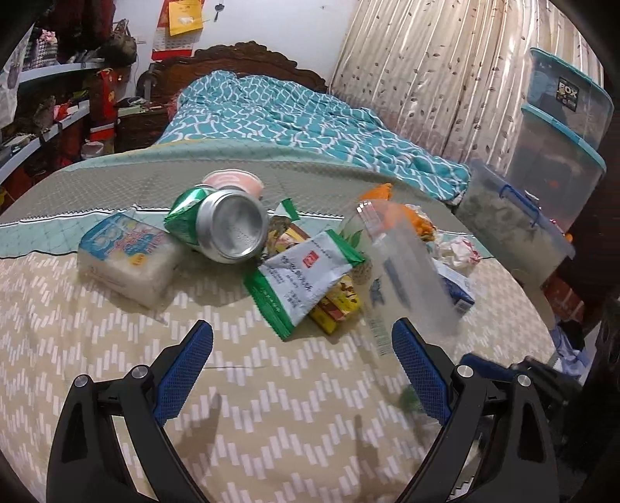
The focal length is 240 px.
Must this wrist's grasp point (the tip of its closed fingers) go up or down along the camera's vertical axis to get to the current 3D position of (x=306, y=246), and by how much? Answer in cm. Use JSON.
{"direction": "up", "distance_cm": 4.5}

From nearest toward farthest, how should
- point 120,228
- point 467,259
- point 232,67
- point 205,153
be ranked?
point 120,228 → point 467,259 → point 205,153 → point 232,67

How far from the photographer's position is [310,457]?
116 millimetres

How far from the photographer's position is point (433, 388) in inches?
2.63

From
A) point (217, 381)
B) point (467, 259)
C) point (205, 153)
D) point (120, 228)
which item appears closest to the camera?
point (217, 381)

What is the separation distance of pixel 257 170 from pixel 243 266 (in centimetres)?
29.0

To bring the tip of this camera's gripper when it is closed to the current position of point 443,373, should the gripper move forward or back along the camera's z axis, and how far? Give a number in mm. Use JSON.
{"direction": "back", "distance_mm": 63}

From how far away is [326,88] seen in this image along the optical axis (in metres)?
2.031

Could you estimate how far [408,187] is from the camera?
59.3 cm

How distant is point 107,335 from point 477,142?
165.3 centimetres

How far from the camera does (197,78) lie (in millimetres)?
1432

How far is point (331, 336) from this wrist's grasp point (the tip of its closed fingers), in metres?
0.076

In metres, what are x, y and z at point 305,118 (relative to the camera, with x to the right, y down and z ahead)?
(0.009, -0.780, 1.145)

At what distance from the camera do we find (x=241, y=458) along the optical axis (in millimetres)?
106

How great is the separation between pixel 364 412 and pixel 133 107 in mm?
2061

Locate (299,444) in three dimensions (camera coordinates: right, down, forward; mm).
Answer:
(-3, 122, 122)

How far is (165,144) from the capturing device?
453mm

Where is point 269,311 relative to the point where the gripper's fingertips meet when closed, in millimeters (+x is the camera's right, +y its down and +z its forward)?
(-29, 7, 59)

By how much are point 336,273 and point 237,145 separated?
443 mm

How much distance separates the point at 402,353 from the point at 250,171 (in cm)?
42.9

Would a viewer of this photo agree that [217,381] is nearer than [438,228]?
Yes

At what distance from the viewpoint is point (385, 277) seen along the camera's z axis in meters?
0.172

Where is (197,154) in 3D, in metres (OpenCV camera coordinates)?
(-0.234, -0.230, 0.445)

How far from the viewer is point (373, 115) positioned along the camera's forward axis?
1404 mm

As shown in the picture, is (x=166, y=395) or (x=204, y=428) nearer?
(x=166, y=395)

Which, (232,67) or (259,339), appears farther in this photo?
(232,67)

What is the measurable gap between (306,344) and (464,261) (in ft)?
0.844
